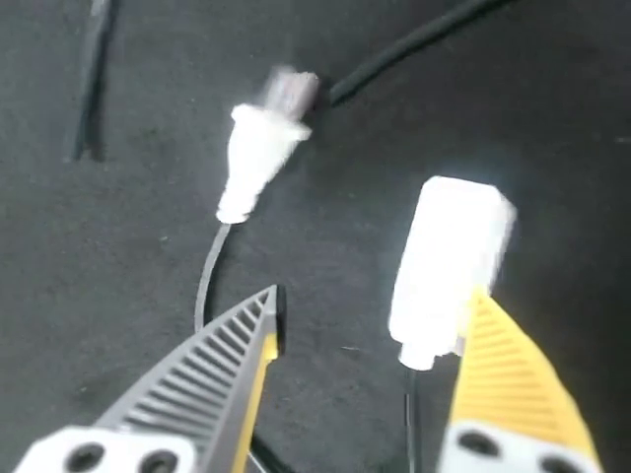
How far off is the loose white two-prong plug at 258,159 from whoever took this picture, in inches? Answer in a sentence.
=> In this image, the depth of the loose white two-prong plug at 258,159 is roughly 5.7 in.
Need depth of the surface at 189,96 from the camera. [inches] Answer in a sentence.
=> Seen from the camera, the surface at 189,96 lies at a depth of 6.0 in.
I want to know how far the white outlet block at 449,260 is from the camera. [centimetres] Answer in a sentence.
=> Measured from the camera, the white outlet block at 449,260 is 13.5 cm away.
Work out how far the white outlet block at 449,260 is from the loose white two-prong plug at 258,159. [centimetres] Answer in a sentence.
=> The direct distance between the white outlet block at 449,260 and the loose white two-prong plug at 258,159 works out to 6.8 cm.
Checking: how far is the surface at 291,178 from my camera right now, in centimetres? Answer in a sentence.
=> Looking through the camera, the surface at 291,178 is about 15.4 cm away.
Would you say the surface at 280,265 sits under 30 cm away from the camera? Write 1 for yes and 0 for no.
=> 1
